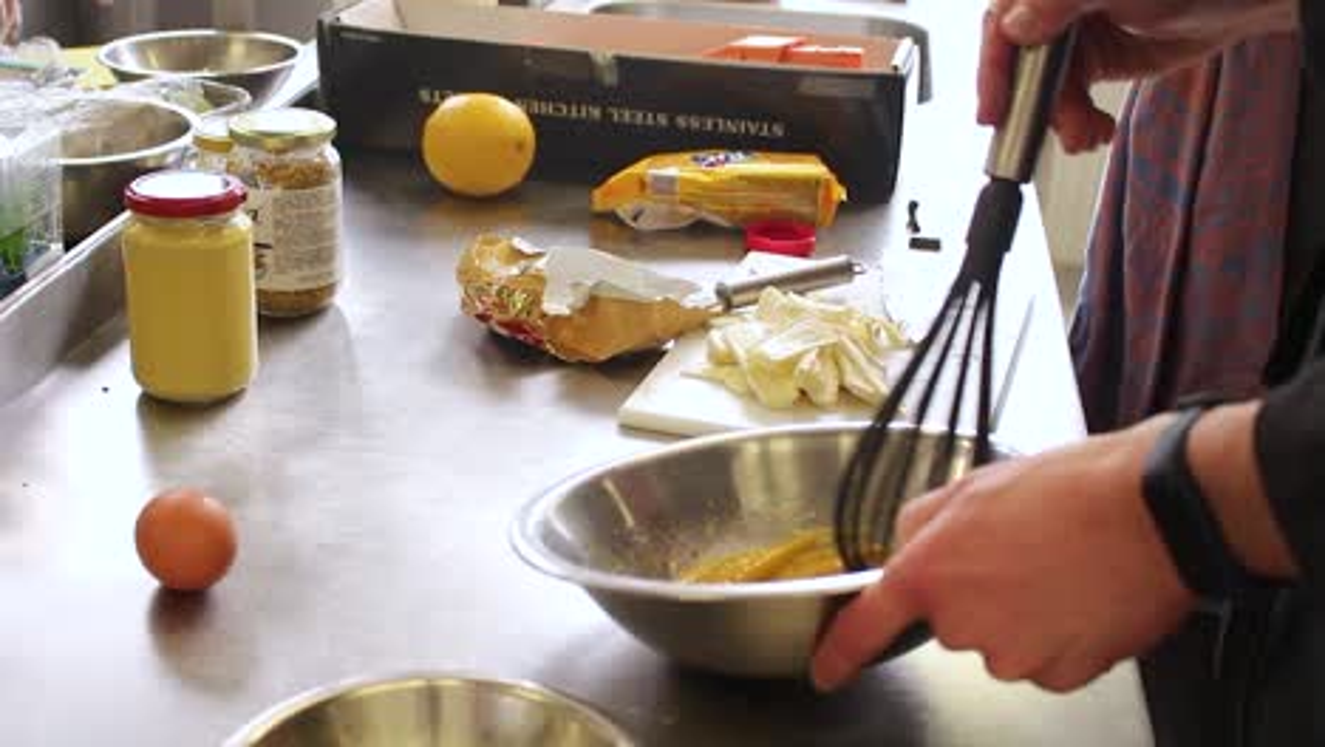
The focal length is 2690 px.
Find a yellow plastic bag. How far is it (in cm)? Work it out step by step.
Position in the image: (723, 190)
Opposite edges: (595, 193), (842, 188)
Span in pixels = √((842 - 595)² + (193 - 188)²) = 247 px
Real span ≈ 15.9 cm
Distance from the camera = focal length × real span / span in pixels = 2690 × 15.9 / 247 = 173.2 cm
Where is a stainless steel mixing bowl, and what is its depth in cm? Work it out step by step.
Position in the image: (692, 527)
Opposite edges: (516, 550), (969, 465)
Span in pixels = √((969 - 516)² + (550 - 465)²) = 461 px
Real span ≈ 21.4 cm
Distance from the camera = focal length × real span / span in pixels = 2690 × 21.4 / 461 = 124.9 cm
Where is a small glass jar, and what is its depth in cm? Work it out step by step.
Position in the image: (191, 287)
Opposite edges: (182, 171), (199, 403)
Span in pixels = √((199 - 182)² + (403 - 171)²) = 233 px
Real span ≈ 12.1 cm
Distance from the camera = focal length × real span / span in pixels = 2690 × 12.1 / 233 = 139.7 cm
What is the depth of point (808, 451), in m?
1.28
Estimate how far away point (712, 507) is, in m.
1.28
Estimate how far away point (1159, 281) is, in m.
1.76
